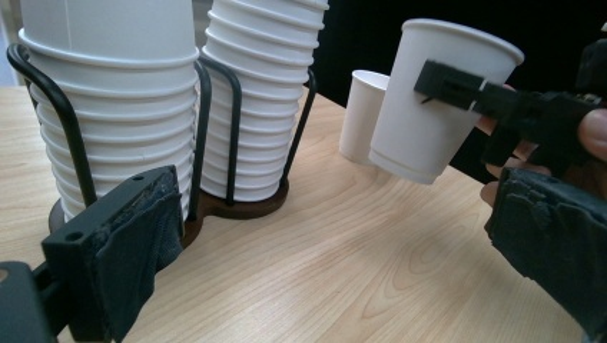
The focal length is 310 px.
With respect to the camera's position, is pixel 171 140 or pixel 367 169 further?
pixel 367 169

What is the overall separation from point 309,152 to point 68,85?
11.99 inches

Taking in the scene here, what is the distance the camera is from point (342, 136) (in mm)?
435

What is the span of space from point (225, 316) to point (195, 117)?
0.132m

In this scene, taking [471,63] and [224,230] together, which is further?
[224,230]

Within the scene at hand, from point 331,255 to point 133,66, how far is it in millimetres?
203

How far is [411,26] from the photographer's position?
0.222 meters

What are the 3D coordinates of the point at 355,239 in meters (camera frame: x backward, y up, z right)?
(-0.295, -0.064, 0.050)

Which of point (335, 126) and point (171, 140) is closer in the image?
point (171, 140)

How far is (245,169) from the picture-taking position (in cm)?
26.4

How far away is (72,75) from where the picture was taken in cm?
14.6

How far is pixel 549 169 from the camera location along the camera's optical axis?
0.680 ft

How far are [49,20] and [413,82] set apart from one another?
209 millimetres

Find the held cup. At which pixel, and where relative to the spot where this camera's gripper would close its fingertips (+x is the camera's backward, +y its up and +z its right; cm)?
[430,107], offset (-10.6, 5.3, 8.0)

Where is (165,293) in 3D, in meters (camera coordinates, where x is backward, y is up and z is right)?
(-0.204, -0.081, -0.091)

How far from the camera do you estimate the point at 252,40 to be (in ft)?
0.696

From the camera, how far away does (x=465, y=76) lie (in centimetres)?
19.7

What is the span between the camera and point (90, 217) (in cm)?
6.3
